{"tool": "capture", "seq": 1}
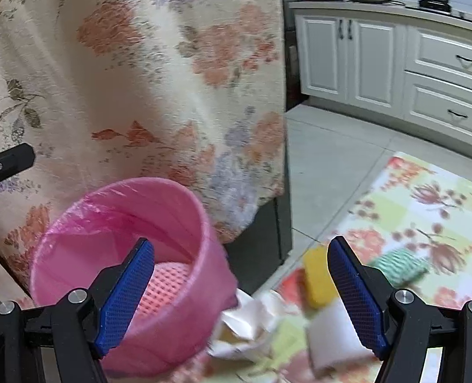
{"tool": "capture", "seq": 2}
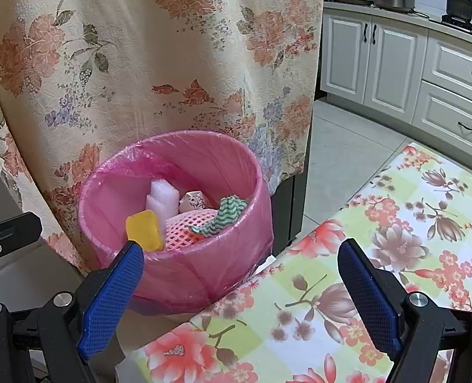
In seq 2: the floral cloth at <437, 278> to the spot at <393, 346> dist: 29 centimetres
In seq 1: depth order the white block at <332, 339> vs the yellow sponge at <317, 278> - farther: the yellow sponge
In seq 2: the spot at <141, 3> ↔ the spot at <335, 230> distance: 41 centimetres
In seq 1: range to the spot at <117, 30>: 26 centimetres
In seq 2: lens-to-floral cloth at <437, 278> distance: 25 centimetres
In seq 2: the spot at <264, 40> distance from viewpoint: 45 centimetres
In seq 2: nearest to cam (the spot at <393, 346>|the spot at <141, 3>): the spot at <393, 346>
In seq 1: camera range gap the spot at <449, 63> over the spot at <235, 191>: 44 centimetres
